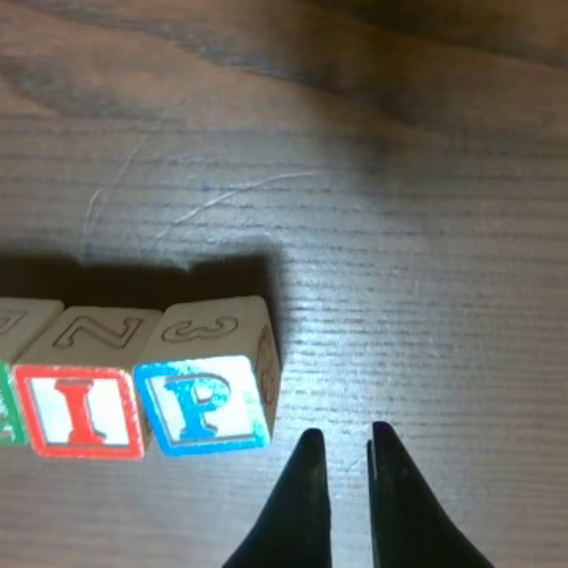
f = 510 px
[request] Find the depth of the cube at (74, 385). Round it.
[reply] 5 in
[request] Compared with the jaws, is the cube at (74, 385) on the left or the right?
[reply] left
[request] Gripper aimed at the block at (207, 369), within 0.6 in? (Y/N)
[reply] N
